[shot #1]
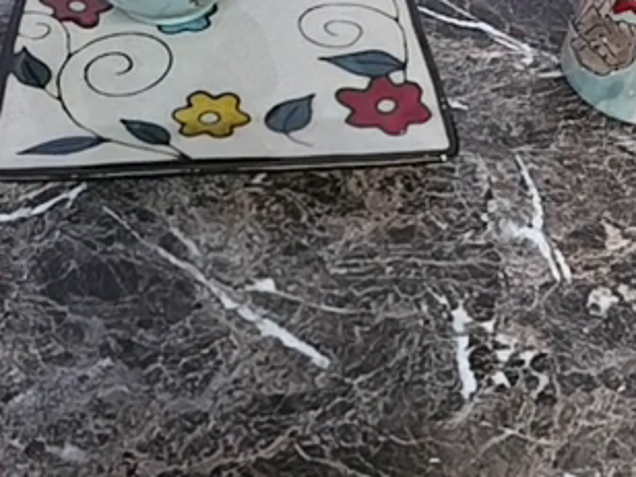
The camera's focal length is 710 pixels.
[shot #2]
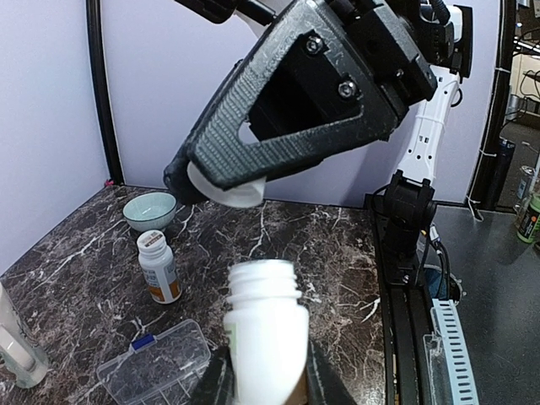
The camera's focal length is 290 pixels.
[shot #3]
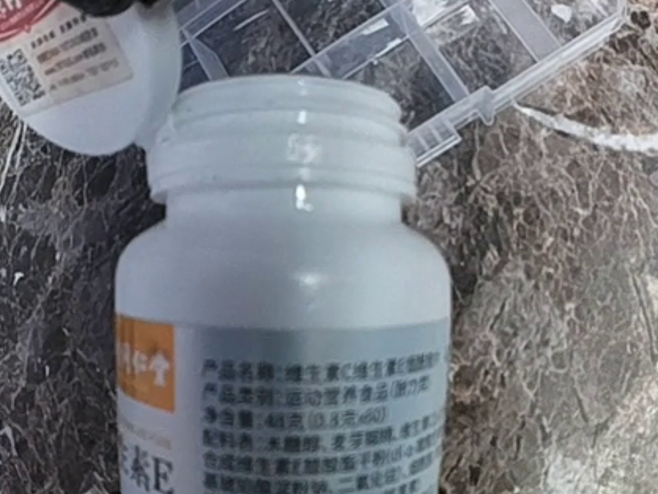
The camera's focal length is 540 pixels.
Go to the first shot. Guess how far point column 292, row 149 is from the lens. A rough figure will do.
298 millimeters
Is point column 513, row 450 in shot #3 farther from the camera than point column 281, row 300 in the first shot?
No
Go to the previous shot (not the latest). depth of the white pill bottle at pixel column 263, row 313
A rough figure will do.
80 millimeters
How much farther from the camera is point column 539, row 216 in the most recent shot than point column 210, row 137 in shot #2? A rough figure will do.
47 millimeters
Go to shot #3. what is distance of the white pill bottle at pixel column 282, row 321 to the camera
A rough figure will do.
56 millimeters
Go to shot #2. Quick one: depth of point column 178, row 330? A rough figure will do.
281 millimeters
